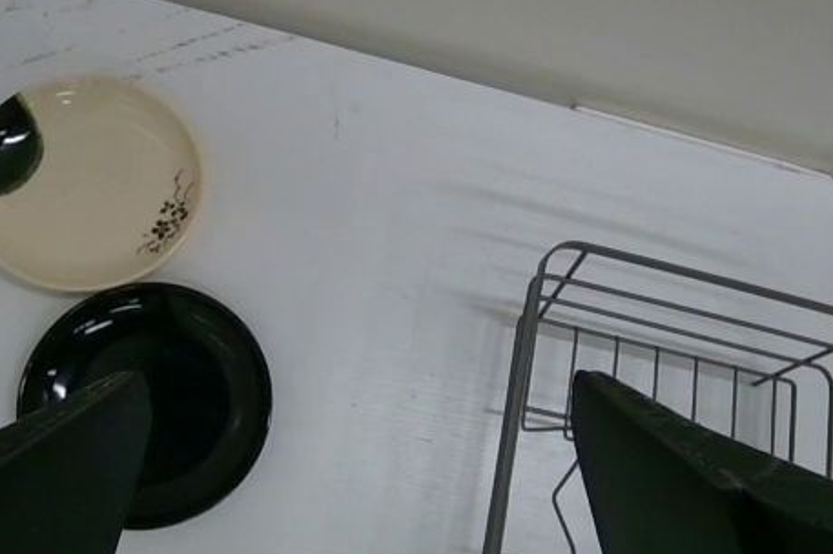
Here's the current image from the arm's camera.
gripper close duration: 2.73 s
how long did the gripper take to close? The gripper took 2.73 s to close.
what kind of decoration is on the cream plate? Small dark floral design
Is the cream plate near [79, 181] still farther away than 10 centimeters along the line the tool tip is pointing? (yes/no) Yes.
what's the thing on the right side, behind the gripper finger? It's a dark metal wire rack.
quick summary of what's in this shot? A cream plate and a black plate sit on the left of a scuffed white surface, with a dark metal wire rack on the right and dark gripper fingers at the bottom.
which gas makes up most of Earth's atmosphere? Nitrogen
